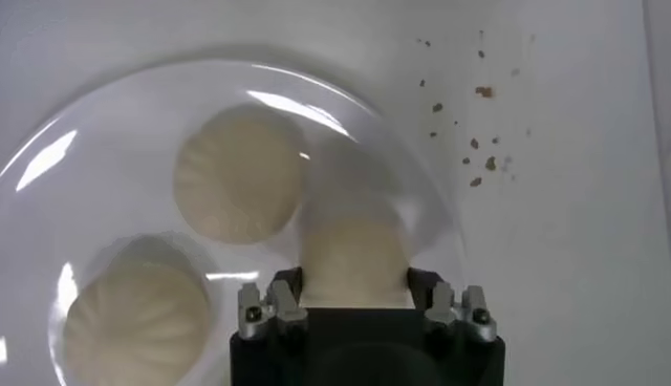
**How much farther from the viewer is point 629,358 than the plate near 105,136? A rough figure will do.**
5 centimeters

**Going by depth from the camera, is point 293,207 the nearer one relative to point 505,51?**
yep

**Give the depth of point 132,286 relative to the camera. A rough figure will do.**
19 centimeters

